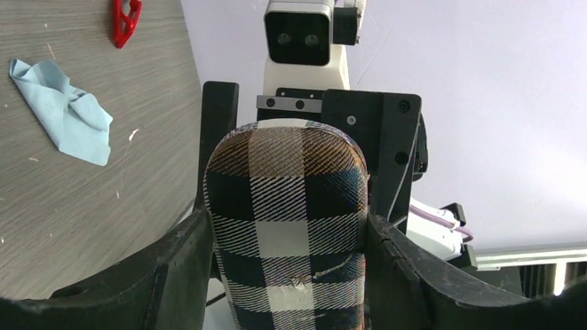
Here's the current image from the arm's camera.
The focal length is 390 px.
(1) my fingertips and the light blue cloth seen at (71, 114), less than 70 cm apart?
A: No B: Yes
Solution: B
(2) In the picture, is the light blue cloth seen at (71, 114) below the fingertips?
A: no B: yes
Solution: A
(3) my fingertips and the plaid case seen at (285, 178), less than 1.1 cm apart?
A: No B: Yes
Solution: A
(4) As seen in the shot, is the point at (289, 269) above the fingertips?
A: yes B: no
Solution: B
